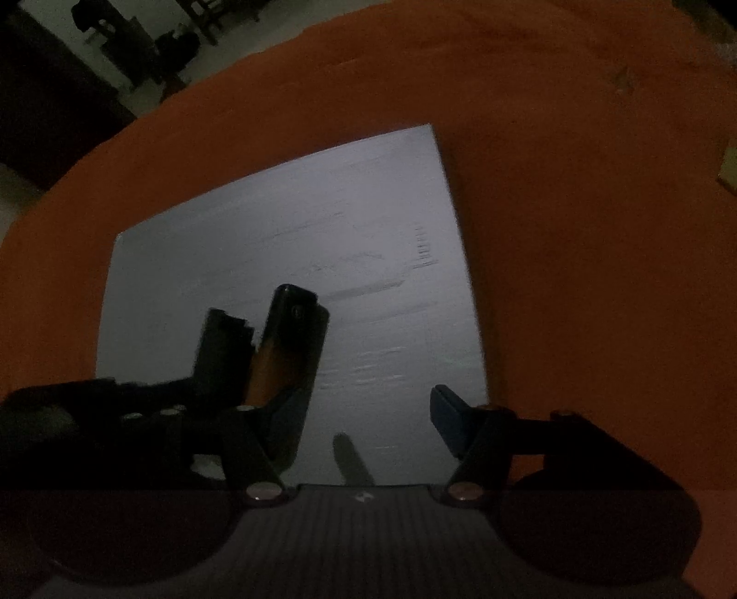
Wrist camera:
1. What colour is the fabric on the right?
Orange
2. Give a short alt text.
A dim view past gripper jaws of a dark-tipped object over a pale panel on orange fabric.
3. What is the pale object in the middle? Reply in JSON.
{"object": "flat rectangular panel"}
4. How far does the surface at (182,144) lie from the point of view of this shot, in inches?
14.6
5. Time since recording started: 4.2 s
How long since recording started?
4.2 s
